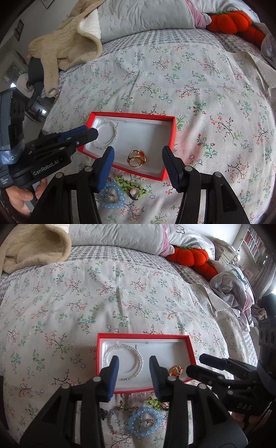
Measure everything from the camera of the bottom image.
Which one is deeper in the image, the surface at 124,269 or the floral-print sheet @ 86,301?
The surface at 124,269 lies farther out.
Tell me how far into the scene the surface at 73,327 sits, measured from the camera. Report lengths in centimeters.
I'd say 20.8 centimeters.
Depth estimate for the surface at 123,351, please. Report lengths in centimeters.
Its depth is about 17.9 centimeters.
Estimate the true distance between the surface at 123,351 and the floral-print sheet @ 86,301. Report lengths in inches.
roughly 7.3 inches
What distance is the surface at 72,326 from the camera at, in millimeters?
The depth is 209 millimeters.
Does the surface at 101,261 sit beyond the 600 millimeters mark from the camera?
No
